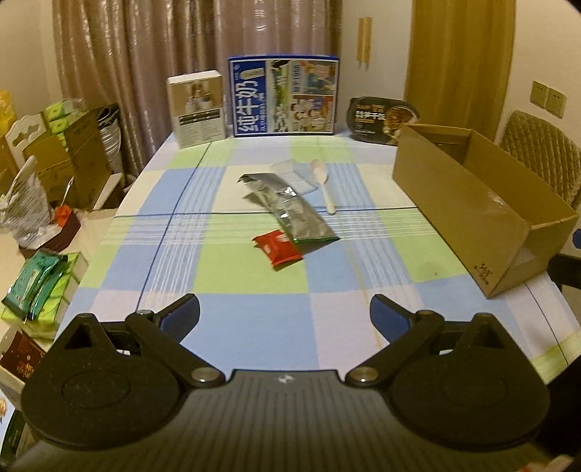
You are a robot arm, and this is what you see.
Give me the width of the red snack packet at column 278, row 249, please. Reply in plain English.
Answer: The red snack packet at column 278, row 249: about 0.054 m.
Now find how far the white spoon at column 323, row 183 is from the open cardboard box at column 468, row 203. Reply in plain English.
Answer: Roughly 0.277 m.
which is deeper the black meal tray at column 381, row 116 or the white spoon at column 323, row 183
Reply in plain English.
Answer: Looks like the black meal tray.
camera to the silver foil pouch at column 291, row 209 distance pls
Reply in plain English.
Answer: Around 0.385 m.
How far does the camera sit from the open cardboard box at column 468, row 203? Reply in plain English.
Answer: Looks like 0.324 m.
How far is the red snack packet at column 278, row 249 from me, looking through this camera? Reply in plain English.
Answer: It's roughly 0.361 m from the lens.
